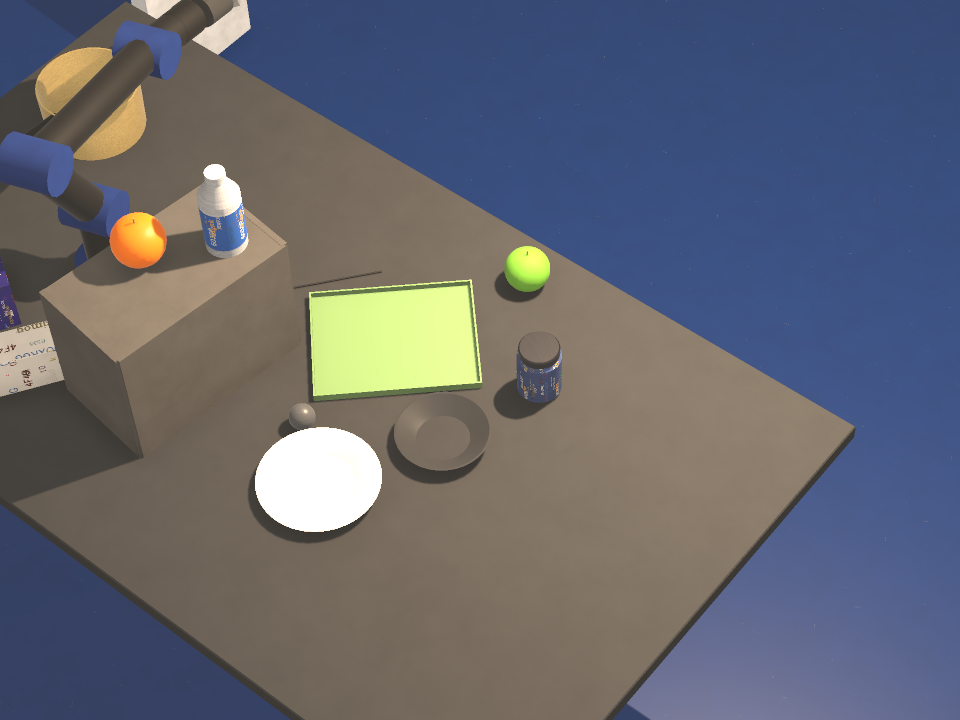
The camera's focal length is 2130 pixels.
Question: Camera-to-plate at 318,479 range in metres?
Answer: 3.09m

Question: What depth would a depth sensor at the camera report for the surface at 552,237 in metres?
Answer: 4.51m

Question: How far are the tray at 394,340 and the jar at 539,367 from each other in metres?
Answer: 0.27m

Question: Tell me the distance between the plate at 318,479 and the ball at 302,416. Report lengths in metres.
Answer: 0.10m

